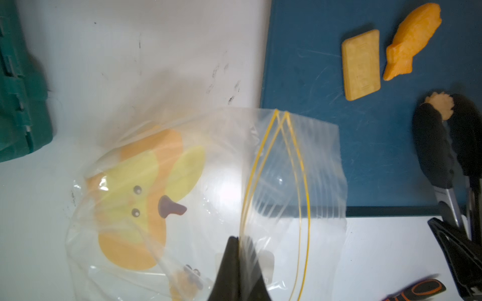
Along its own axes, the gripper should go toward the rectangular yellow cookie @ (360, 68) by 0.12 m to the right and 0.08 m up.
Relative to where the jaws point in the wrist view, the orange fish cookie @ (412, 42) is 0.10 m up.
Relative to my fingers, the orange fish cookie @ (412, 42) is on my right.
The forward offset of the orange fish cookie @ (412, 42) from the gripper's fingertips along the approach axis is 0.13 m.
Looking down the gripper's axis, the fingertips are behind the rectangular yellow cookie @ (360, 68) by 0.12 m.
